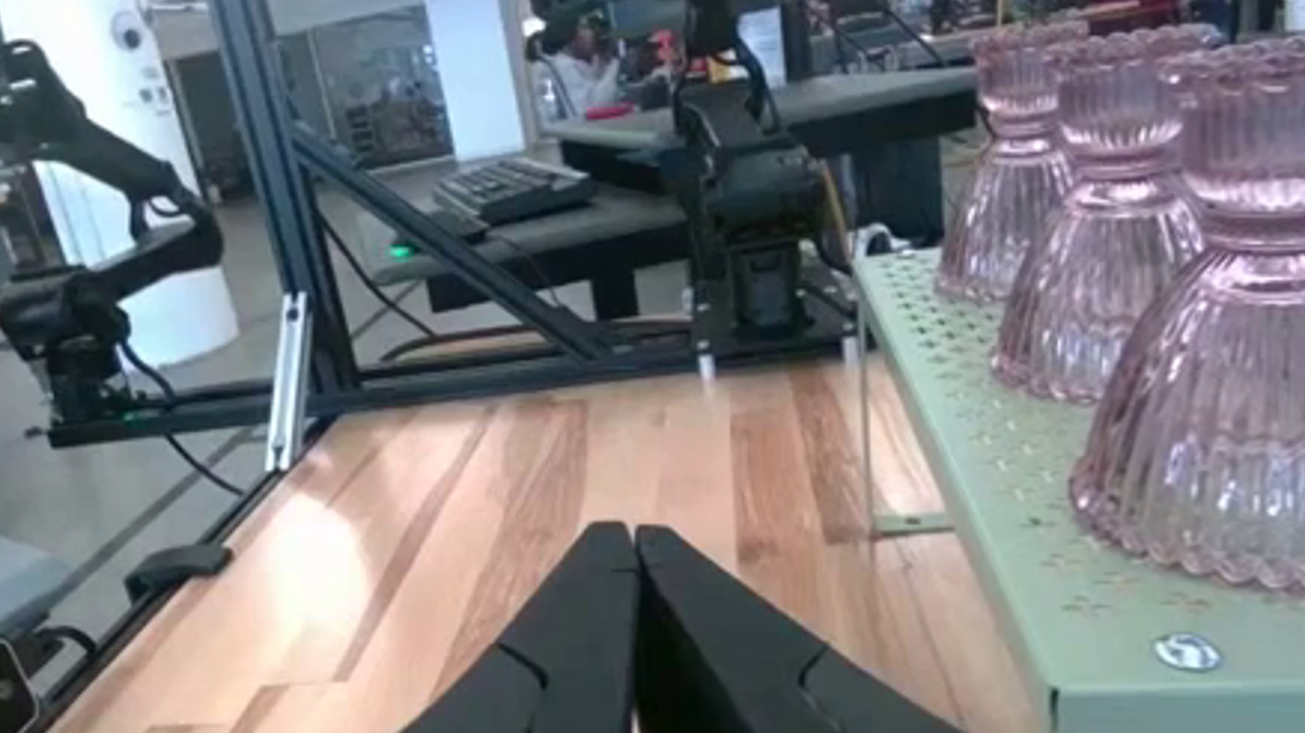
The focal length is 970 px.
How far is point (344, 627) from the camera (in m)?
0.48
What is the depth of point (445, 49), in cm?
430.5
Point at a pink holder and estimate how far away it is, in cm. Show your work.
Pixel: (1276, 469)
Opposite edges: (1237, 50), (1286, 587)
Span in the image = √((1286 - 1237)² + (587 - 50)²) = 539 px
Physical span ≈ 9.5 cm
Depth = focal length × physical span / span in the image = 970 × 9.5 / 539 = 17.1 cm
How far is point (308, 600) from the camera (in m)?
0.52
